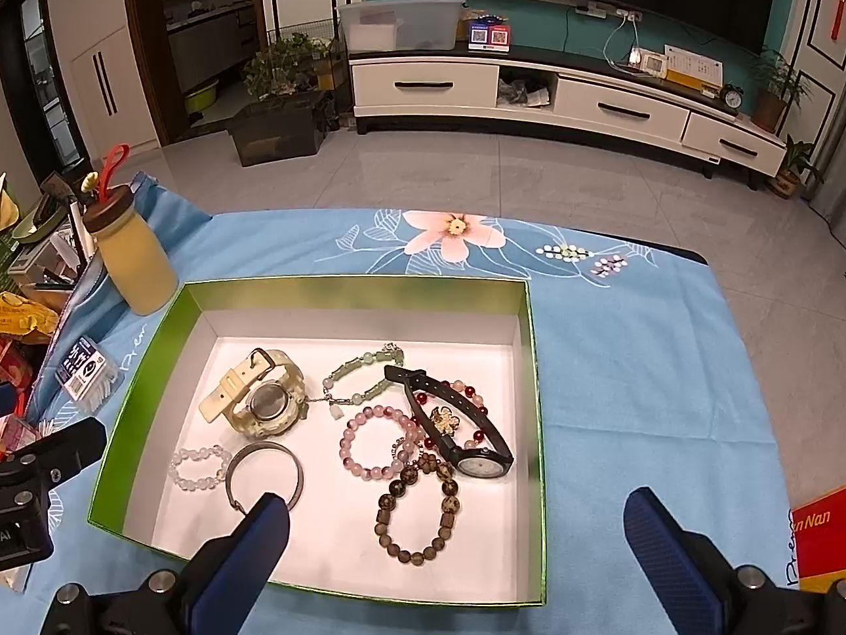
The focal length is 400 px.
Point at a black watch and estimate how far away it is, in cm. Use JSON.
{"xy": [482, 462], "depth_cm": 25.1}
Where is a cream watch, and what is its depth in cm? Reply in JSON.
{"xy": [274, 405], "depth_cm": 27.3}
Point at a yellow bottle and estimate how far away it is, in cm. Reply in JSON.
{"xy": [143, 275], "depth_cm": 31.7}
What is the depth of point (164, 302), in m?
0.352
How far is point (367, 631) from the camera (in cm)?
20.8
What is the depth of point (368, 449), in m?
0.274
